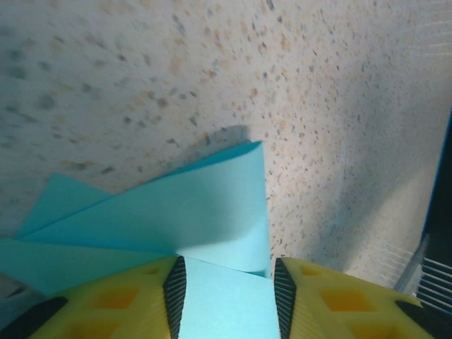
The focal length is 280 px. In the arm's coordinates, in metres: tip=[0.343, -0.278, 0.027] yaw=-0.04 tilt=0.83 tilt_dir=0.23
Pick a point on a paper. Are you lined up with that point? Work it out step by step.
Paper: pixel (203, 212)
Spot straight below the gripper: (203, 254)
Error right in the picture ≈ -0.001 m
Error up in the picture ≈ 0.017 m
Picture right, in the arm's axes = (cos(yaw), sin(yaw)) = (cos(-0.04), sin(-0.04)) = (0.999, -0.040)
Picture up, in the arm's axes = (-sin(yaw), cos(yaw)) = (0.040, 0.999)
Move = error right × picture right + error up × picture up = -0.001 × (0.999, -0.040) + 0.017 × (0.040, 0.999) = (0.000, 0.017) m
Goal = tip + move = (0.343, -0.278) + (0.000, 0.017) = (0.343, -0.261) m
Distance to move = √(0.000² + 0.017²) = 0.017 m
Lined up (within 0.02 m)? 0.017 < 0.02, so yes
